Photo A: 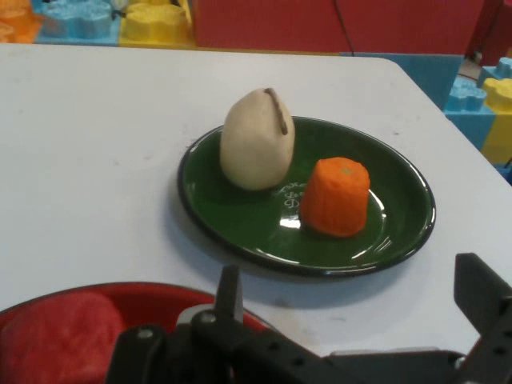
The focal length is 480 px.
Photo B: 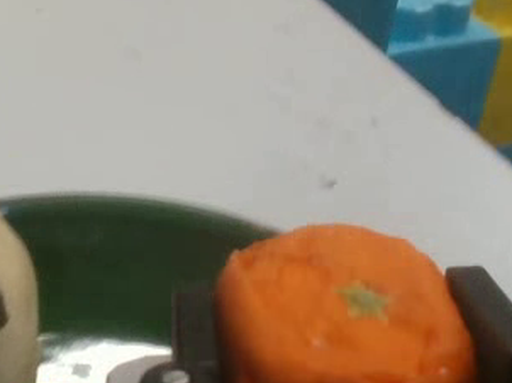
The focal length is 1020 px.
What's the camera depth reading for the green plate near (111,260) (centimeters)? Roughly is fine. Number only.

34

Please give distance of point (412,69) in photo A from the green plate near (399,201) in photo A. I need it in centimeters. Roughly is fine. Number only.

73

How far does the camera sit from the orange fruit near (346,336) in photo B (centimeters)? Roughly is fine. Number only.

17

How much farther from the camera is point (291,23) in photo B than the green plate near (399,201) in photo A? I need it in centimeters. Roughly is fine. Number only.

11

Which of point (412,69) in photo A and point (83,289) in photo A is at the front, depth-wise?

point (83,289) in photo A

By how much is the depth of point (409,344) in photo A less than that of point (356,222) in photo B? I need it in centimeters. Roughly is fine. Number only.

8

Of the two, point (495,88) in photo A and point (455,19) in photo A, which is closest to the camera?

point (455,19) in photo A

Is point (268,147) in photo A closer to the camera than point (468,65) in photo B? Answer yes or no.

Yes.

